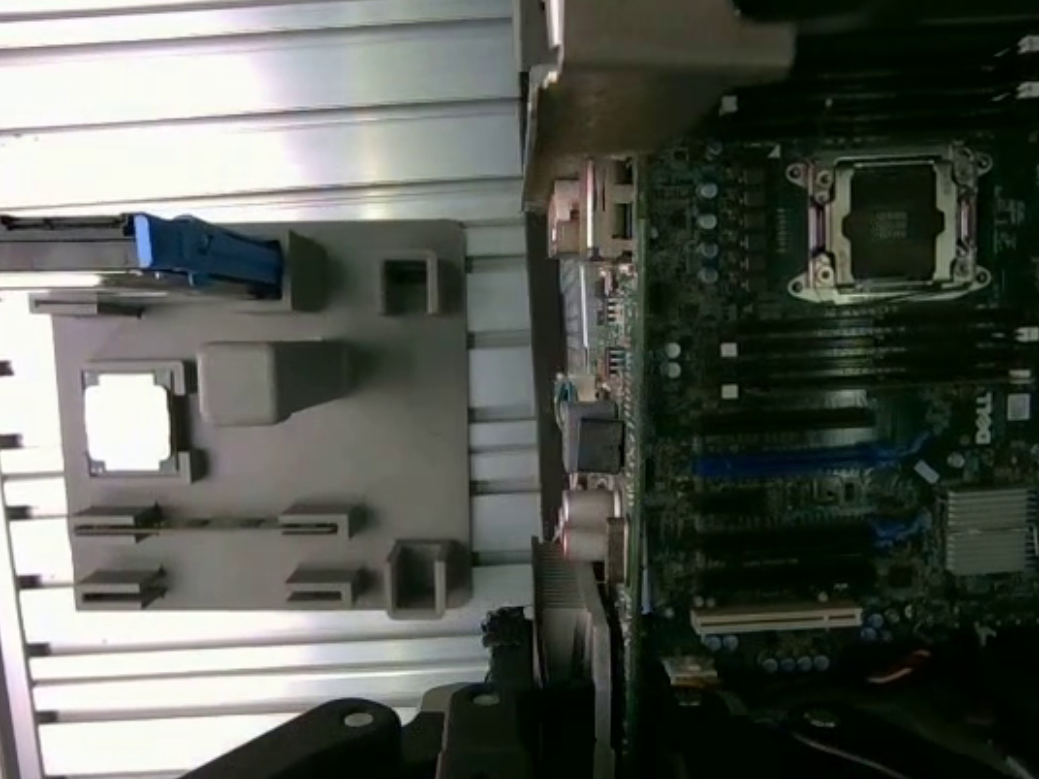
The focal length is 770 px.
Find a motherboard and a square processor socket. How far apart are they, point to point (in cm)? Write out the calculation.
Motherboard: pixel (869, 336), depth ≈ 38.5 cm
Square processor socket: pixel (890, 214), depth ≈ 37.7 cm
Difference in the image plane ≈ 6.0 cm
Depth difference = 38.5 − 37.7 = 0.8 cm
Straight-line distance = √(difference in the image plane² + depth difference²) = √(6.0² + 0.8²) = 6.1 cm
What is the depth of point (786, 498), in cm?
39.8
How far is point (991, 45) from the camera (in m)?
0.37
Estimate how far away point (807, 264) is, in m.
0.38
